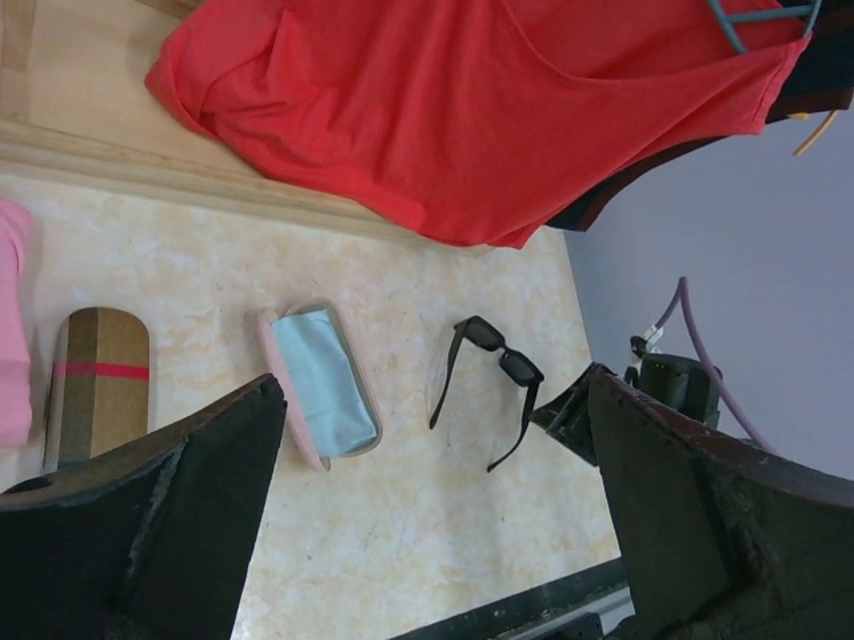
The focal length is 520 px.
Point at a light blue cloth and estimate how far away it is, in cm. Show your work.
Pixel: (339, 420)
Edge pixels: (297, 314), (350, 450)
Size in the image = √((350 - 297)² + (450 - 314)²) = 146 px
True size ≈ 14.1 cm
Depth = focal length · true size / size in the image = 520 · 14.1 / 146 = 50.2 cm
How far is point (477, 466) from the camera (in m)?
0.639
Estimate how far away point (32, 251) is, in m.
0.400
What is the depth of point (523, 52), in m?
0.472
